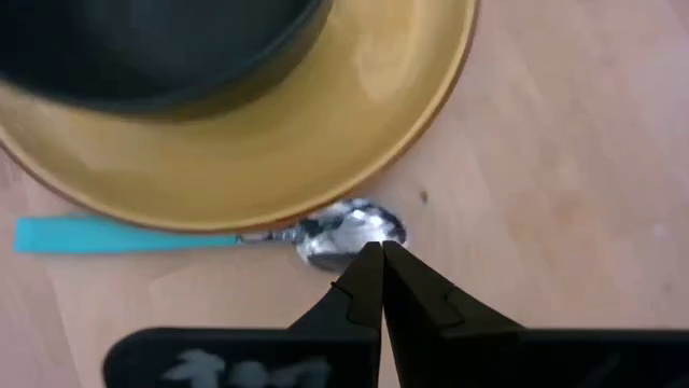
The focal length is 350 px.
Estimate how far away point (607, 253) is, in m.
0.183
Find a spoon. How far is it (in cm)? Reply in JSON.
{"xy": [331, 235], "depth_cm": 17.3}
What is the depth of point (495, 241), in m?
0.184
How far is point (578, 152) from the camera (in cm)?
19.0
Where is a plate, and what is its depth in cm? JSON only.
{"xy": [235, 170], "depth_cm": 18.3}
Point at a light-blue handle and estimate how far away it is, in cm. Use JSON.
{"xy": [72, 235], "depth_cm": 17.8}
